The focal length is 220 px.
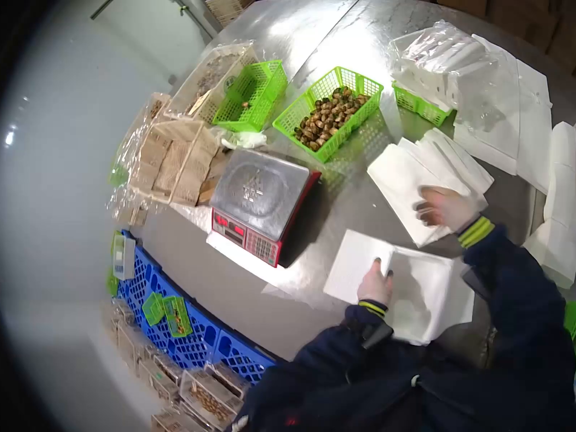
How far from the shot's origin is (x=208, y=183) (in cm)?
88.9

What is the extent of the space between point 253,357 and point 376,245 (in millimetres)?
1296

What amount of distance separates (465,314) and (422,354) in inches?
9.41

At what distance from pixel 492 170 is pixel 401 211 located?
14.45 inches

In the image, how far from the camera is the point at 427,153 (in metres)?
0.547

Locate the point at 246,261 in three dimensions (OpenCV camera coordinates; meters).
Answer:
(-0.145, 0.156, 0.745)

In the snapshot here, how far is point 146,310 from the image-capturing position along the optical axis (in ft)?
5.232

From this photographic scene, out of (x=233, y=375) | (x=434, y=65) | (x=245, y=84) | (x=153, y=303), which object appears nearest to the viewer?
(x=434, y=65)

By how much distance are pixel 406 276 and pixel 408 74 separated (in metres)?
0.656

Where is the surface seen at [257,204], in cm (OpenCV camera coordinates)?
(-8.9, -3.3, 64.7)

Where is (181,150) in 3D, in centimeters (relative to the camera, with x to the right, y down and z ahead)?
(-55.7, -32.7, 101.1)

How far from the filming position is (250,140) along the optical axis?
31.77 inches

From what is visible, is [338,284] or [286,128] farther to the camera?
[286,128]

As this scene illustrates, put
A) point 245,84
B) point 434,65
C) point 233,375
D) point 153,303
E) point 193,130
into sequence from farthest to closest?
1. point 153,303
2. point 233,375
3. point 245,84
4. point 193,130
5. point 434,65

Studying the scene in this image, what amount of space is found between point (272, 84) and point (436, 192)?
755mm

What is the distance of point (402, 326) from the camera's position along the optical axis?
459 millimetres

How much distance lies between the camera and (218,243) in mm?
806

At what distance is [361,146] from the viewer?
673 mm

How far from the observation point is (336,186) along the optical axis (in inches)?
27.05

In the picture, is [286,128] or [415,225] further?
[286,128]

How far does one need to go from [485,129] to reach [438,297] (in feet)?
1.912

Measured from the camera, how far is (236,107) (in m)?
0.899
